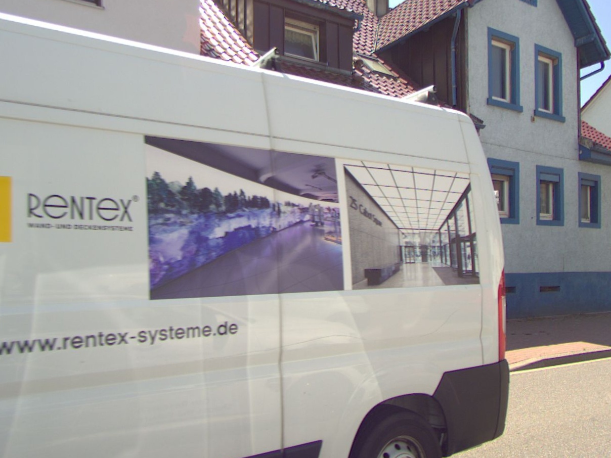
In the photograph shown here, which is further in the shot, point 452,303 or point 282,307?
point 452,303

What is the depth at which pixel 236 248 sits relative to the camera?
2245 mm

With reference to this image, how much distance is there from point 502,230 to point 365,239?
45.6 inches

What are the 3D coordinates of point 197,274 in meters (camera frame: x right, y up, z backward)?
(-0.47, -0.19, -2.09)

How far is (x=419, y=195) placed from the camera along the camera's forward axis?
2.95 metres

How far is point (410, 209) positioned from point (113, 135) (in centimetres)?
168

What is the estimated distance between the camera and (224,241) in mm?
2202

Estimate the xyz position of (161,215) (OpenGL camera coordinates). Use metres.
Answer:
(-0.61, 0.05, -2.06)

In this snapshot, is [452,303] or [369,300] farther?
[452,303]

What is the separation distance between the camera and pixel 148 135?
2.06 m

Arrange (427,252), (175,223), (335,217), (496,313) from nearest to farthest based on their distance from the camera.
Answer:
(175,223) → (335,217) → (427,252) → (496,313)

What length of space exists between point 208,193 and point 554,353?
7624 millimetres

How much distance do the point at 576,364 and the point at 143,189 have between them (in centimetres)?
769

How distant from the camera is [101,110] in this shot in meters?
1.97

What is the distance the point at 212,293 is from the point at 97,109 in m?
0.86

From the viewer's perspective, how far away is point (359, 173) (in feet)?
8.90

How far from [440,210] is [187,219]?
1593 millimetres

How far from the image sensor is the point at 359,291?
261 cm

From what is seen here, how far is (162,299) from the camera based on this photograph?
1997 millimetres

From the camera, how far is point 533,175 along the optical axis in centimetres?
1348

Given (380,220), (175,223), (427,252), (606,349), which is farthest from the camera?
(606,349)

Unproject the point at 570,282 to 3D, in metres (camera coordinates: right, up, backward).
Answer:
(7.28, -1.43, -14.31)

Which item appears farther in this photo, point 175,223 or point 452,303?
point 452,303
